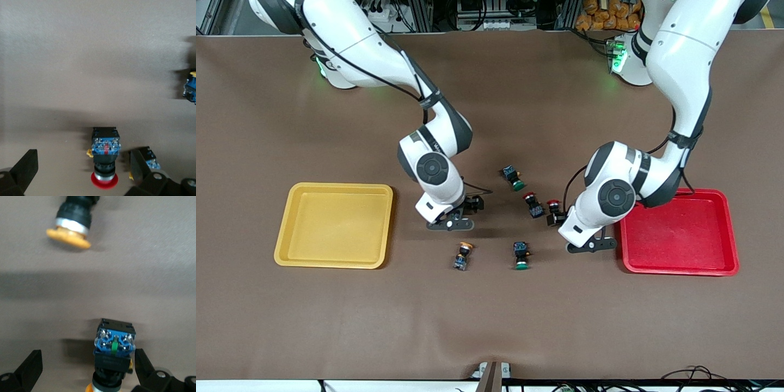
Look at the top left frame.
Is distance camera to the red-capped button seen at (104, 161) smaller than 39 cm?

yes

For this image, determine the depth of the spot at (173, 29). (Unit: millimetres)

186

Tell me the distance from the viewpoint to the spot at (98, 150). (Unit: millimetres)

200

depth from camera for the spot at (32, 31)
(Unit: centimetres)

18.0

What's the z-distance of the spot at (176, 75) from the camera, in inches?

8.0

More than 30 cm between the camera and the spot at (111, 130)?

no

